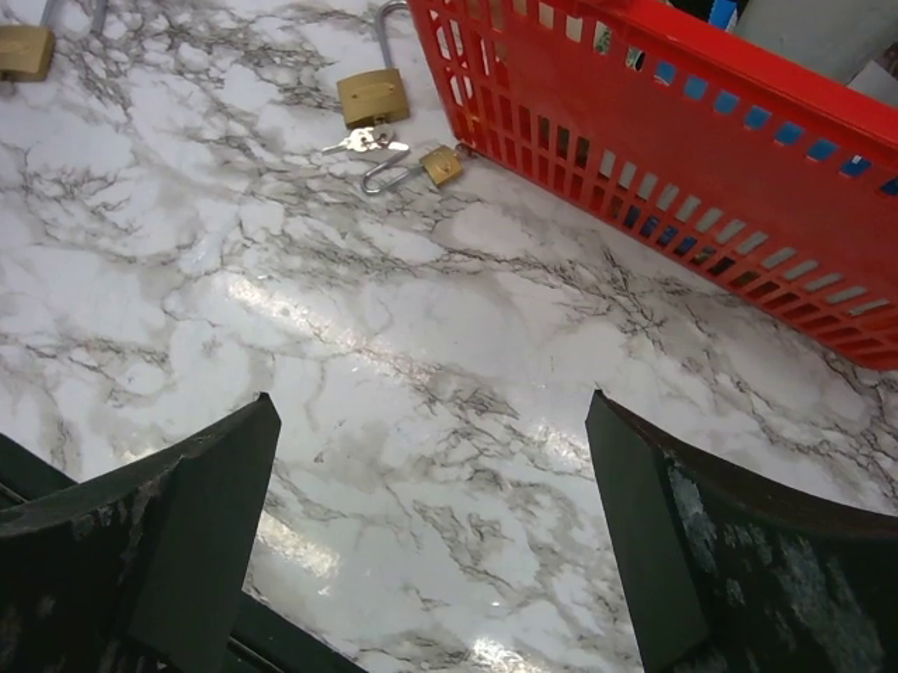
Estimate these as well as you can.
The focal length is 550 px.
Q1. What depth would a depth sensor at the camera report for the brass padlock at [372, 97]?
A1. 47.5 cm.

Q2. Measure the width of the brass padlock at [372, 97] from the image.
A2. 5.5 cm.

